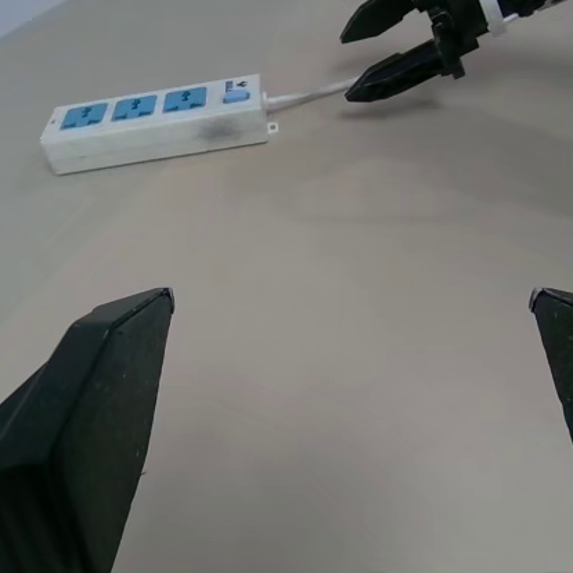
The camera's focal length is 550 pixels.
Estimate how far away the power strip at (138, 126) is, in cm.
39.7
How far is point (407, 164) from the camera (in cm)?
37.4
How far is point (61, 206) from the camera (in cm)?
39.0
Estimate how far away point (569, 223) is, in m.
0.319
